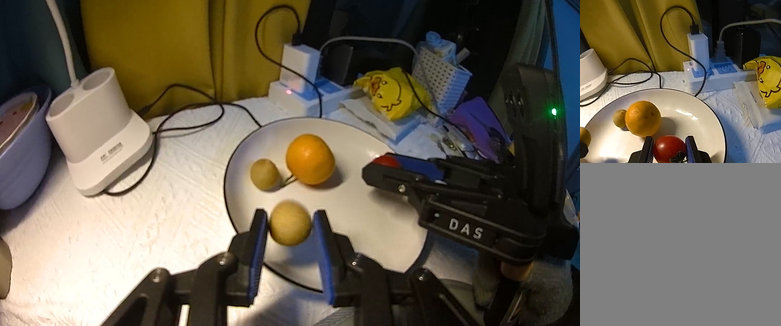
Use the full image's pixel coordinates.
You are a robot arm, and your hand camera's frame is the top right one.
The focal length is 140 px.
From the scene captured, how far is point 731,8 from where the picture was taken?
0.251m

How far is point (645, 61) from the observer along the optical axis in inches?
12.18

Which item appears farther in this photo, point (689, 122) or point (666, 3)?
point (666, 3)

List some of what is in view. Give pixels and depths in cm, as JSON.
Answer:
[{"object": "red tomato", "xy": [668, 150], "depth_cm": 9.7}]

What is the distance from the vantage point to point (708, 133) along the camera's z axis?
0.144m

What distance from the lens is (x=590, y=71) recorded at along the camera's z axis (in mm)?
271

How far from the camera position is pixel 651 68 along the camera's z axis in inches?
12.33

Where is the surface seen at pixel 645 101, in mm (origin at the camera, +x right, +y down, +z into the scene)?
(-40, 23, 159)

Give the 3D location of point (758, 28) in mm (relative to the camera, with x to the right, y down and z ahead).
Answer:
(209, -150, 322)

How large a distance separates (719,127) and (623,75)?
0.252m

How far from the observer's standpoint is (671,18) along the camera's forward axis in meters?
0.226

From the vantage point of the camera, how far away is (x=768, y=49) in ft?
1.130

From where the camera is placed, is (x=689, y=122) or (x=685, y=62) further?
(x=685, y=62)

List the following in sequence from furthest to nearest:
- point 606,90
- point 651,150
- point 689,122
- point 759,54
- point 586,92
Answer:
point 606,90
point 586,92
point 759,54
point 689,122
point 651,150

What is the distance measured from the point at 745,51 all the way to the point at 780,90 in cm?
8.9

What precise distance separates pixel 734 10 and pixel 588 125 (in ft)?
1.086

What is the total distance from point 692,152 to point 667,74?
21.4 cm

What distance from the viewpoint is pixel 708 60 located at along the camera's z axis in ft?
0.757
